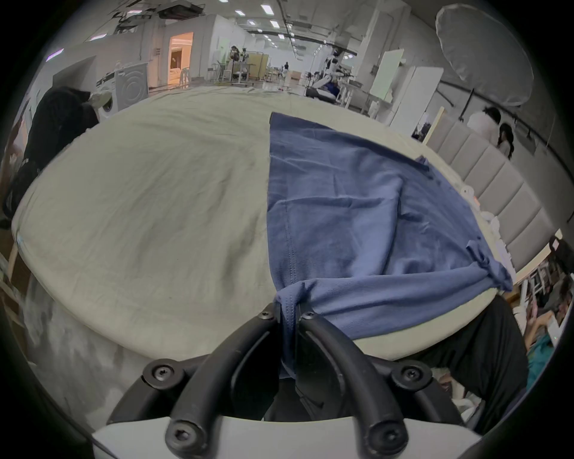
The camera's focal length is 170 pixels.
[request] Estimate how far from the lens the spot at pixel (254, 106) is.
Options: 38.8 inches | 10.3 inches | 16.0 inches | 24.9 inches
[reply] 16.0 inches
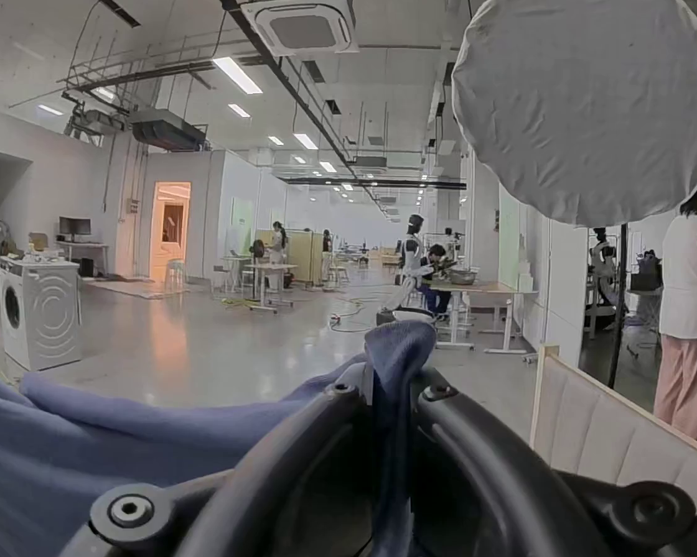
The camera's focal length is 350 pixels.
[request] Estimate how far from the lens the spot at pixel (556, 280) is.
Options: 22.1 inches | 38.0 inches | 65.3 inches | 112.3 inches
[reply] 112.3 inches
